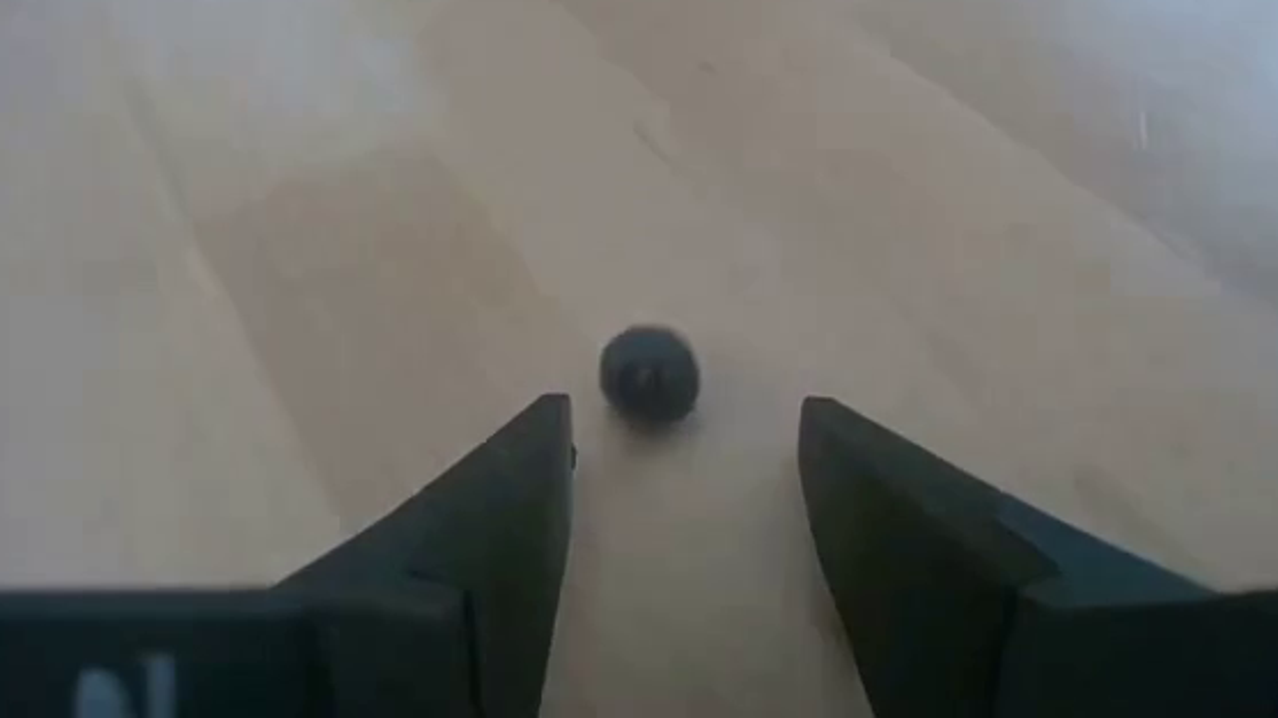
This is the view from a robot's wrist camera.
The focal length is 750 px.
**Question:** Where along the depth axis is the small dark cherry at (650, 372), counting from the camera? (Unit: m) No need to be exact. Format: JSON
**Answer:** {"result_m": 0.11}

